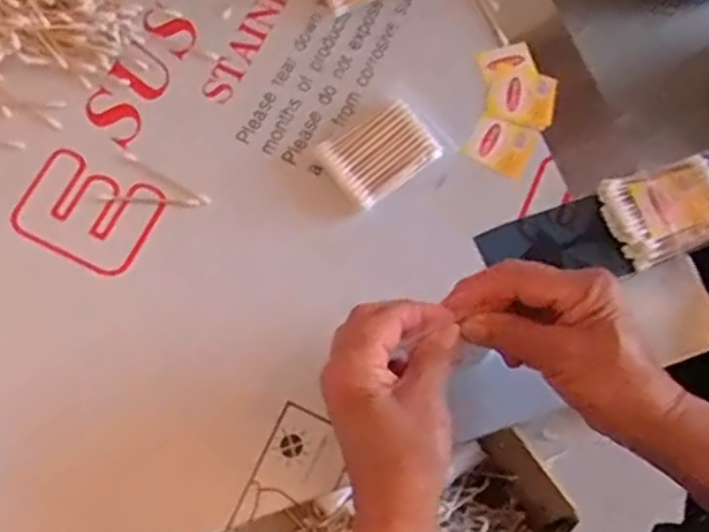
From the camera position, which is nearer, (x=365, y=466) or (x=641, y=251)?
(x=365, y=466)

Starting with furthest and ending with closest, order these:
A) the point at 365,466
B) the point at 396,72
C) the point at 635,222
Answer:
the point at 396,72, the point at 635,222, the point at 365,466

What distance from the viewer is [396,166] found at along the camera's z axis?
1.721 ft

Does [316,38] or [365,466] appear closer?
[365,466]

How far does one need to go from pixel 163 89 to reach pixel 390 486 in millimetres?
335

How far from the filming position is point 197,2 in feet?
1.862

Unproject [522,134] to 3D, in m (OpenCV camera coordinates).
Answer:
(0.120, -0.095, 0.542)

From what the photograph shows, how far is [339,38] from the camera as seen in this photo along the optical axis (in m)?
0.565

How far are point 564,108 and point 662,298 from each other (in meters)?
0.600

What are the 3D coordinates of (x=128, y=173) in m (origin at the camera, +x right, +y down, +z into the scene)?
(-0.160, -0.066, 0.532)

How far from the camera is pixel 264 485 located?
0.473 m

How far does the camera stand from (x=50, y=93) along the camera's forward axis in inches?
21.10

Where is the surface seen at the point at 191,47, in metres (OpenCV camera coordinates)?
(-0.122, -0.164, 0.560)

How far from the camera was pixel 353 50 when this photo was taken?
22.00 inches

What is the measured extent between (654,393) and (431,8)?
327mm

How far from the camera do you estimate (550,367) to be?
0.411 metres

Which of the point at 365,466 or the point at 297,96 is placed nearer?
the point at 365,466

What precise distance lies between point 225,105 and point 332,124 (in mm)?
80

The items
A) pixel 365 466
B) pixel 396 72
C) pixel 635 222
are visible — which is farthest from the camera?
pixel 396 72

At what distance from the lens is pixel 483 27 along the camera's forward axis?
570 millimetres

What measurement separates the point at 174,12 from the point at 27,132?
0.460ft

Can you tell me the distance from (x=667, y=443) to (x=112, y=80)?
1.410 feet

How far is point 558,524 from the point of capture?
83.7 centimetres
